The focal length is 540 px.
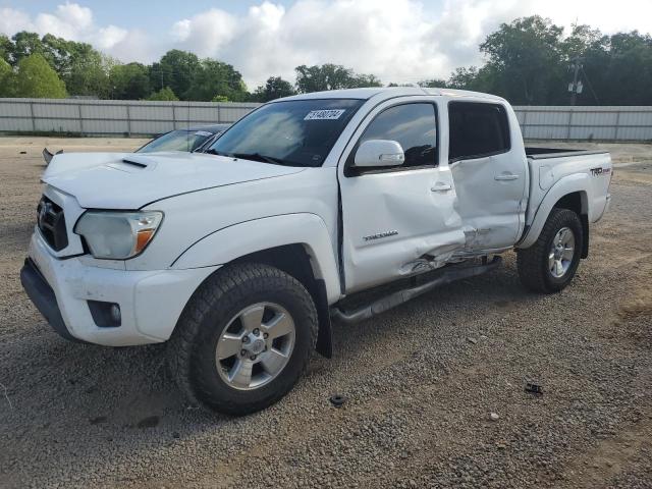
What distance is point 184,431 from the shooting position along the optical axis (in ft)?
9.87

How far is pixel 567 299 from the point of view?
5.21 meters

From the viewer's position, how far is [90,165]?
3.79 m

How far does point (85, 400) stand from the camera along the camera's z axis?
3299mm

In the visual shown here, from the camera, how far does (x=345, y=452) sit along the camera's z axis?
2.83 metres

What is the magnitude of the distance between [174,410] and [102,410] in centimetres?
43

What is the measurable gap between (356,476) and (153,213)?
1.64 meters

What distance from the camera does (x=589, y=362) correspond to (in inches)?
152

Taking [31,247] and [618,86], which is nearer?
[31,247]

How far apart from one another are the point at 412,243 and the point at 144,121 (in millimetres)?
34671

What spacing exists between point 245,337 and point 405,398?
3.61 feet

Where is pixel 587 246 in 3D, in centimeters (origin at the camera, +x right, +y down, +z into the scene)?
(272, 2, 562)

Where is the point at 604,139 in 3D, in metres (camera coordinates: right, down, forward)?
(18.05, -6.83, 34.97)

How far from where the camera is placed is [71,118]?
34719 mm

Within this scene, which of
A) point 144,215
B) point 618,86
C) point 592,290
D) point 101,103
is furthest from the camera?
point 618,86

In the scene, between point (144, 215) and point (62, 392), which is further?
point (62, 392)

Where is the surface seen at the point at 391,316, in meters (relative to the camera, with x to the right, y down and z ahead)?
(0.58, 0.63, 4.73)

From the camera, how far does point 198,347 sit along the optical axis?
9.32 feet

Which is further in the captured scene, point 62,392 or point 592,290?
point 592,290

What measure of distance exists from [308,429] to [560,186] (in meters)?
3.44

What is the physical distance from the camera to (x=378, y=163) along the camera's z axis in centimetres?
332

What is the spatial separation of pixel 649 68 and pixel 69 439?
61.0m

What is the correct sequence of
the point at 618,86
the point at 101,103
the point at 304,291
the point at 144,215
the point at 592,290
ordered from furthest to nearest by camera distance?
the point at 618,86, the point at 101,103, the point at 592,290, the point at 304,291, the point at 144,215
